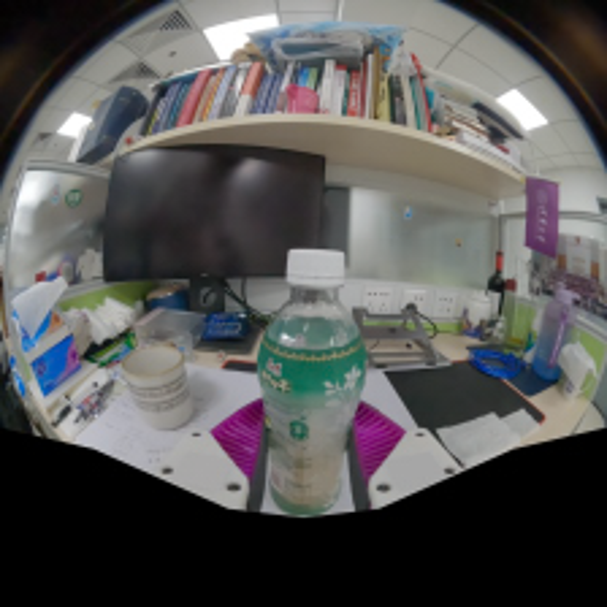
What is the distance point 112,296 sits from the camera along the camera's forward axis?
0.451 m

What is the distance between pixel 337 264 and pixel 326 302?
17 mm

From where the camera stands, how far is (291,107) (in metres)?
0.347

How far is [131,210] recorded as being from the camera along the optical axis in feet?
1.341

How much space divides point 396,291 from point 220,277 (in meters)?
0.475

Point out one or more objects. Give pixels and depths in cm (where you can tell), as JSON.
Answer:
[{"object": "dark monitor", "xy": [212, 212], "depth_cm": 48.2}, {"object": "clear plastic water bottle", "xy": [310, 380]}, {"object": "white desk", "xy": [564, 415]}]

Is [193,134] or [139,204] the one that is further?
[139,204]

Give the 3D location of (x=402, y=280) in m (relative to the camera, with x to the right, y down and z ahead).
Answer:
(0.299, -0.067, 0.678)

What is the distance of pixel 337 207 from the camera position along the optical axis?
2.095 ft

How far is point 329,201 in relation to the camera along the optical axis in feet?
2.086

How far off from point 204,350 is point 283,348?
44.6 centimetres

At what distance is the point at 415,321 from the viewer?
0.577m

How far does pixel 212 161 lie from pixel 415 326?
2.104 feet

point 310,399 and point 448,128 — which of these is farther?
point 448,128

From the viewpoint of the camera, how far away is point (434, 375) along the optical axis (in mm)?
407

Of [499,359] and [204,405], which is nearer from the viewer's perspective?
[204,405]

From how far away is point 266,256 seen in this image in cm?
54.7

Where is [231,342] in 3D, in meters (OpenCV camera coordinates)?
(-0.164, 0.091, 0.515)
